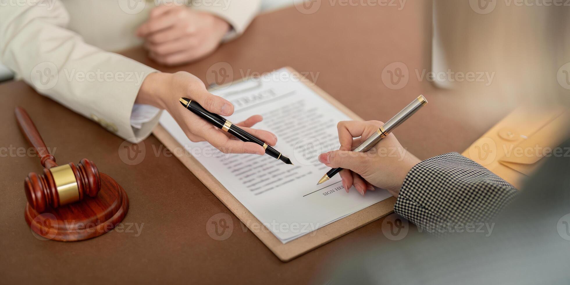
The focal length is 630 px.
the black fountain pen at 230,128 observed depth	64.3 cm
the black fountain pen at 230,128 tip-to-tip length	13.2 cm
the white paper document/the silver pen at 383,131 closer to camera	the silver pen
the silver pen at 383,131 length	13.6 cm
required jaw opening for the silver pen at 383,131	1.0 cm
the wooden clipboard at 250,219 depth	61.6 cm
